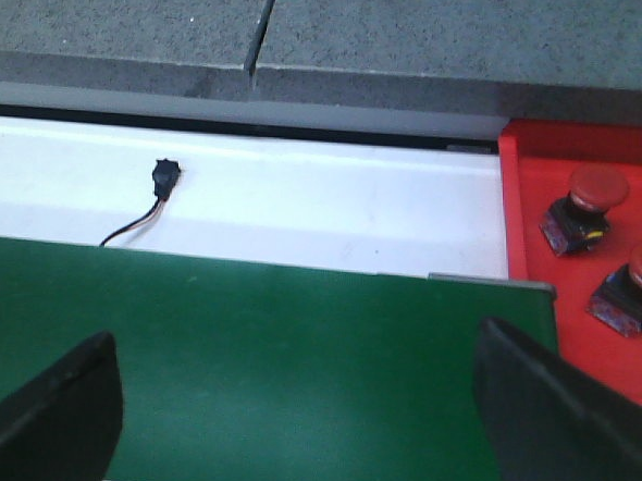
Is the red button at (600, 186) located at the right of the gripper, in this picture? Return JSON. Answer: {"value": true}
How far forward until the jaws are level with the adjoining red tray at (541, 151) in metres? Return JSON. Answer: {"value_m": 0.369}
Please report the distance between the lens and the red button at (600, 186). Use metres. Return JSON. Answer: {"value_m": 0.371}
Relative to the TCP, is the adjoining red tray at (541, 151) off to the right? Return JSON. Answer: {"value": true}
